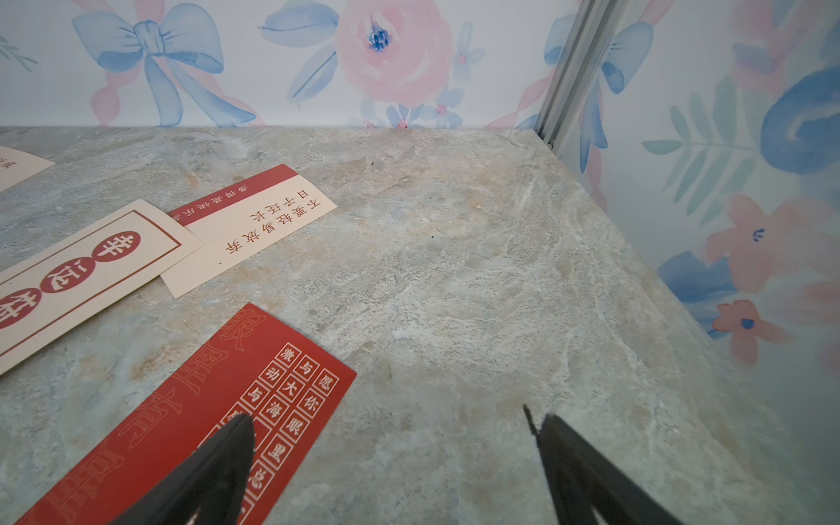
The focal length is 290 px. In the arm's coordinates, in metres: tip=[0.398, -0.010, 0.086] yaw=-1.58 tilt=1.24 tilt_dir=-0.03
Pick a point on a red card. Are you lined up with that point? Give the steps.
Red card: at (173, 409)
Where the gripper would land, going straight down: (393, 482)
Gap right in the image ≈ -0.124 m
Gap up in the image ≈ 0.029 m
Image right, in the arm's axes = (cos(yaw), sin(yaw)) = (cos(-1.58), sin(-1.58)) = (-0.009, -1.000)
Image up, in the arm's axes = (-sin(yaw), cos(yaw)) = (1.000, -0.009)
Move = gap right × image right + gap up × image up = -0.124 × (-0.009, -1.000) + 0.029 × (1.000, -0.009) = (0.030, 0.124) m
Target = tip + move = (0.398, -0.010) + (0.030, 0.124) = (0.428, 0.114) m
Length of the move = √(0.030² + 0.124²) = 0.128 m
Lined up (within 0.02 m)? 0.128 ≥ 0.02, so no
